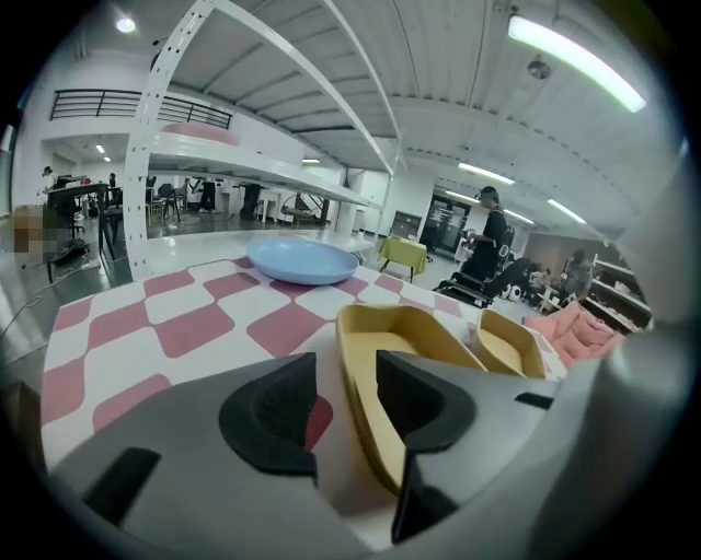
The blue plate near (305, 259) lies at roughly 404 millimetres from the camera.
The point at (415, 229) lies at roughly 4993 millimetres from the camera.
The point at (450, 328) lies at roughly 257 millimetres from the camera.
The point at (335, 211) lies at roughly 2093 millimetres from the camera.
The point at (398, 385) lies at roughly 82 millimetres from the camera.
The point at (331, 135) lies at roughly 964 millimetres from the camera.
